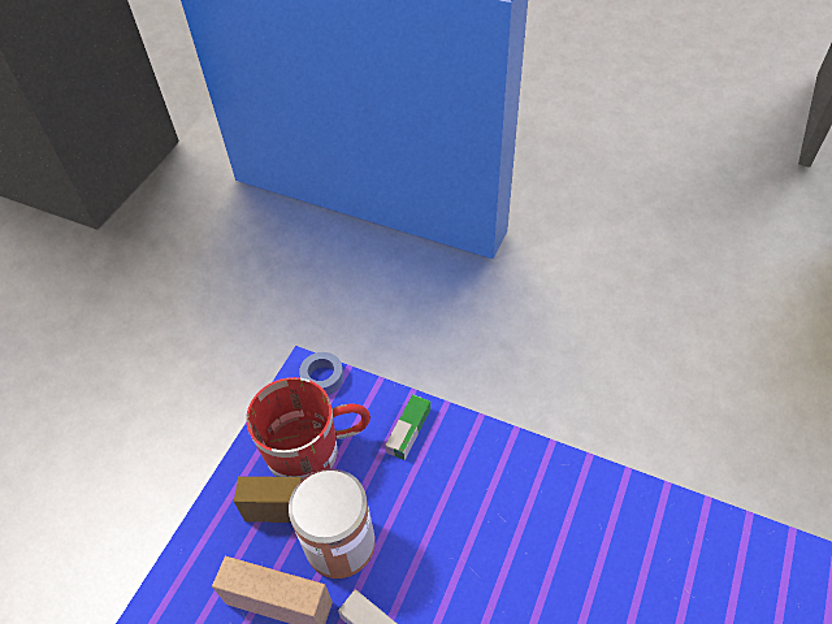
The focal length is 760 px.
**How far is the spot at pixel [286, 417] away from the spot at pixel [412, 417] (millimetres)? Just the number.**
146

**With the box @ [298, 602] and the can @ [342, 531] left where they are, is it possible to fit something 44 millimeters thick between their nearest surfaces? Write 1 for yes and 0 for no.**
0

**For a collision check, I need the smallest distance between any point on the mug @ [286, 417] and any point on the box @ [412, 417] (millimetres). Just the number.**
28

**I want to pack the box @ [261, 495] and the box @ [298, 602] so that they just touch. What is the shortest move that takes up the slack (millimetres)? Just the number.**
57

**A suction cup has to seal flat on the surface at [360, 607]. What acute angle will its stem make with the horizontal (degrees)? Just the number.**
90

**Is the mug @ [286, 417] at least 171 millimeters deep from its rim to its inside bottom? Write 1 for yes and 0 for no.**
0

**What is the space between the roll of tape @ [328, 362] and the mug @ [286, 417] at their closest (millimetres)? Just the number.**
33

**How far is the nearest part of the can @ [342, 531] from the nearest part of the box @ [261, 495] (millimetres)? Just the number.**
8

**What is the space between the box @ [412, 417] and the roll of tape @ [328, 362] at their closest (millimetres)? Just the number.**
90

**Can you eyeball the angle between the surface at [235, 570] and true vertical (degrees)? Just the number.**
90

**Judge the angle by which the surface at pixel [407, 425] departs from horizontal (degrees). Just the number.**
1

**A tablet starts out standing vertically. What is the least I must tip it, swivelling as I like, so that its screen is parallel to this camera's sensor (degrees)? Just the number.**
53

